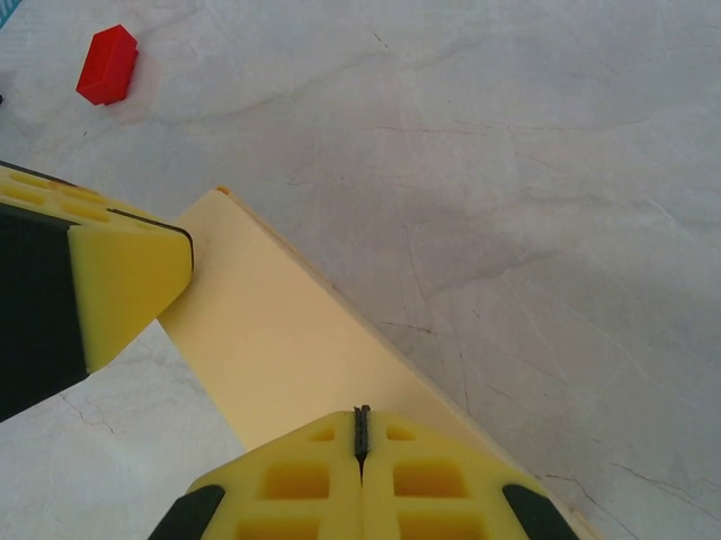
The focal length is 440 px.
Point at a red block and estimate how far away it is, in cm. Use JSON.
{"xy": [104, 83], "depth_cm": 35.5}
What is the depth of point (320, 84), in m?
0.29
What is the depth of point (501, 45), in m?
0.25
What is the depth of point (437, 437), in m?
0.08
